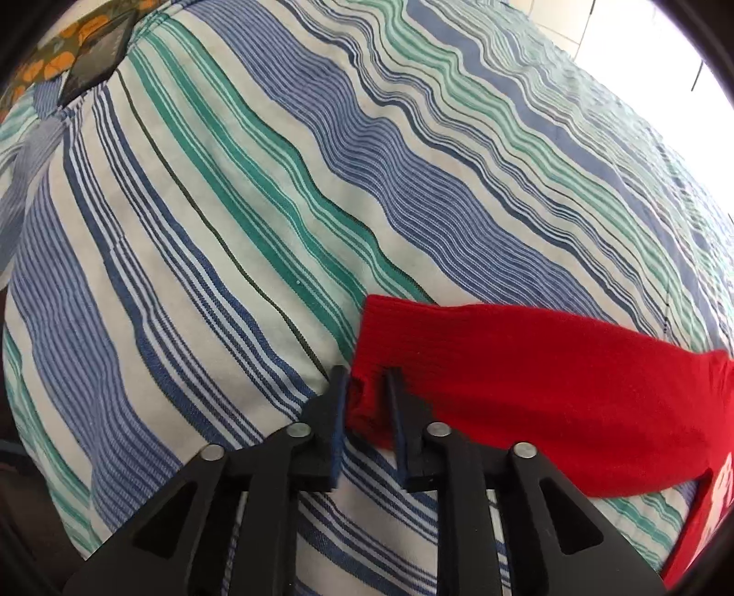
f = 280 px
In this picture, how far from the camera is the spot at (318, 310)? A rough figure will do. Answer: 11 cm
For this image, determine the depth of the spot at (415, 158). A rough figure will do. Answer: 14 cm
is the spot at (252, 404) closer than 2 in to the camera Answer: no
